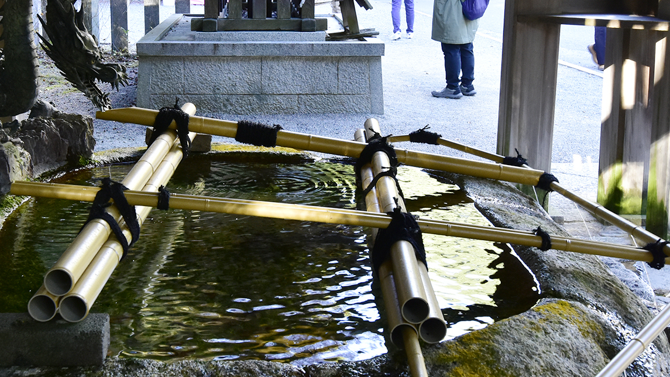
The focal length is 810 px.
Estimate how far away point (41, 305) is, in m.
1.540
